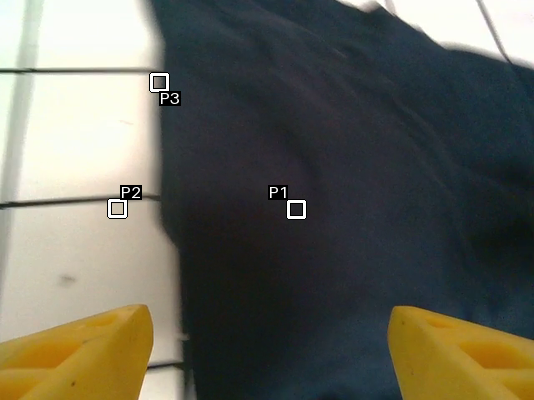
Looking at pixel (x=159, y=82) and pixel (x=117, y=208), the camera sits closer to pixel (x=117, y=208).
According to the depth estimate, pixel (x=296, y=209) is 216 mm from the camera.
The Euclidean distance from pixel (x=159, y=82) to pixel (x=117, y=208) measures 99 mm.
